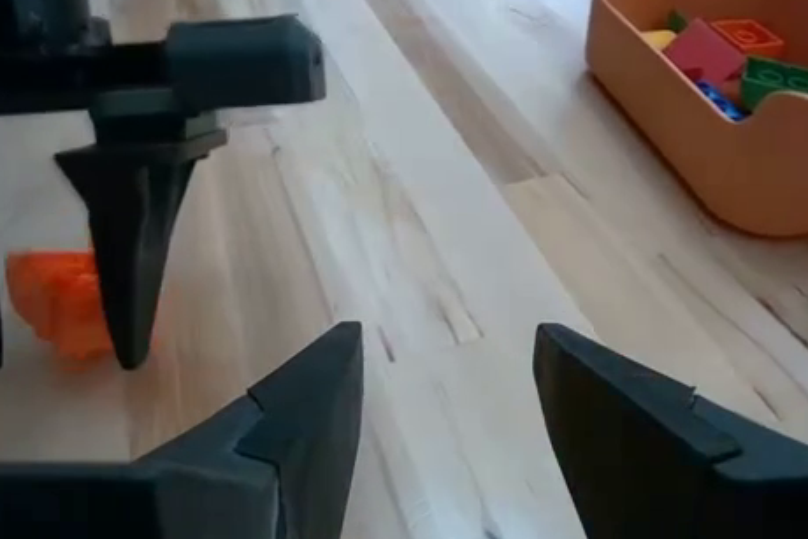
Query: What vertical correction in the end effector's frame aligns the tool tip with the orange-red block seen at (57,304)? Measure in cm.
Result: down: 2.6 cm
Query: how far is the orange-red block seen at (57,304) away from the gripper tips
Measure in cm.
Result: about 14.4 cm
